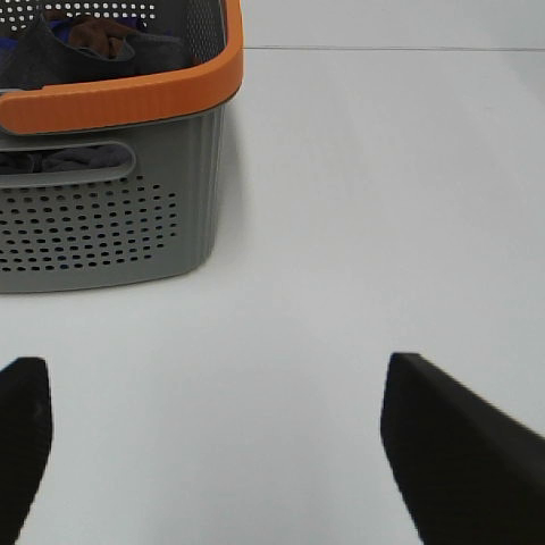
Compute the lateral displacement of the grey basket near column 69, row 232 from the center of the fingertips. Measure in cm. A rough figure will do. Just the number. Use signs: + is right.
-10

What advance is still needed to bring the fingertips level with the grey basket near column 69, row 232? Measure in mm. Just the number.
263

